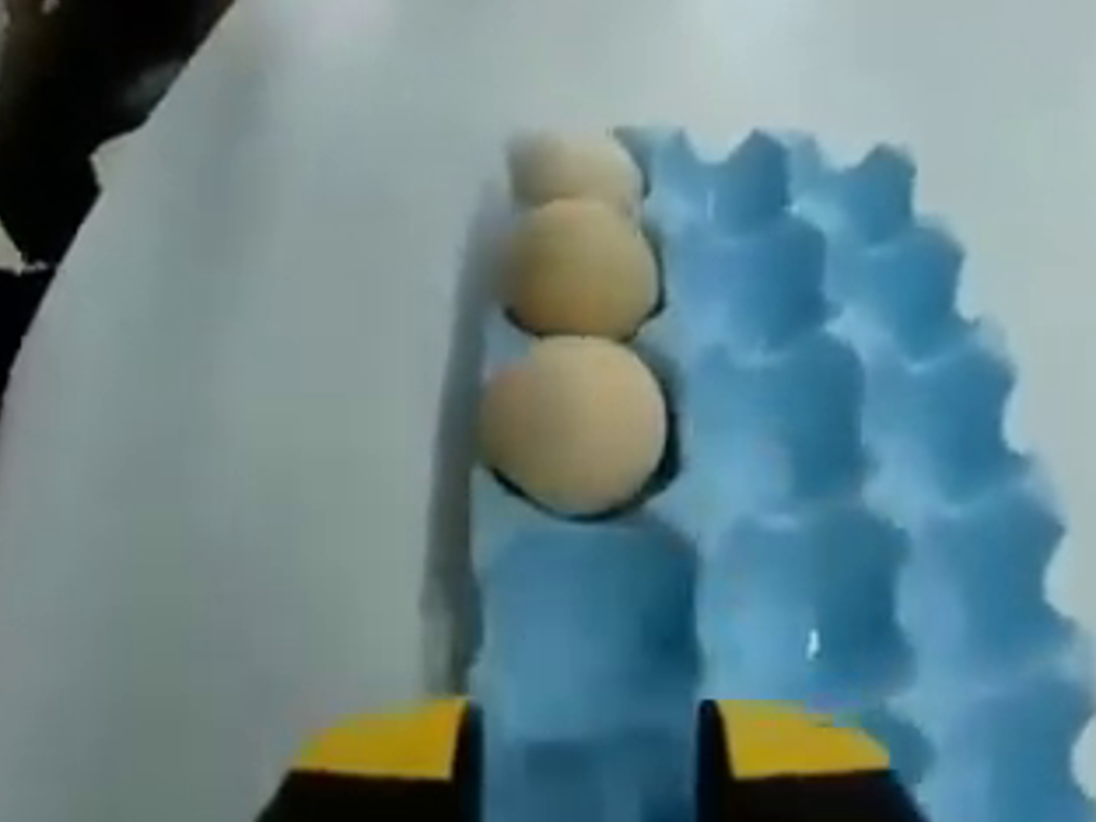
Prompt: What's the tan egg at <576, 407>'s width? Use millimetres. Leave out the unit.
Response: 40

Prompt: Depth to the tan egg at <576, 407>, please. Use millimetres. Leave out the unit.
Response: 154

